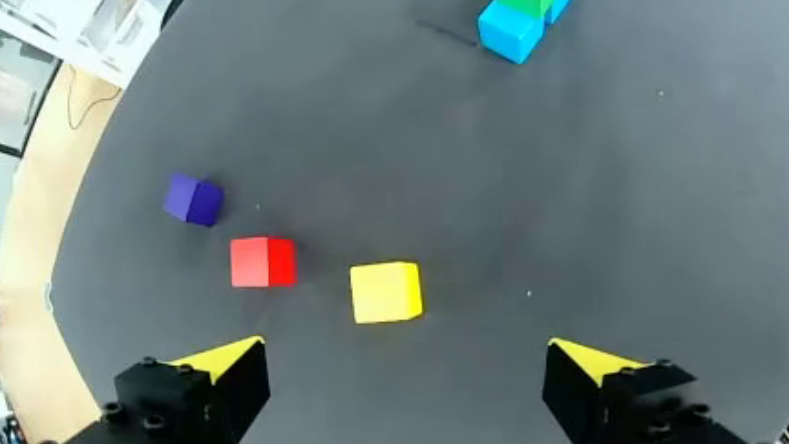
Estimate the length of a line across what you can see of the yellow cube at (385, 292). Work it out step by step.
Real size ≈ 3.0 cm
Endpoints: (383, 264), (389, 322)
Apparent size = sqrt((389 - 383)^2 + (322 - 264)^2) = 58 px
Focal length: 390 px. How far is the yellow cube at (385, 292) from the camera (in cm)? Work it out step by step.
Distance = focal length * real size / apparent size = 390 * 3.0 / 58 = 20.2 cm
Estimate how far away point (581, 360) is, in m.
0.08
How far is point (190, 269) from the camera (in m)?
0.27
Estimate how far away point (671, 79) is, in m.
0.20
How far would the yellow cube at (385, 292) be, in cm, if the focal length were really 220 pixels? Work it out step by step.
Distance = focal length * real size / apparent size = 220 * 3.0 / 58 = 11.4 cm
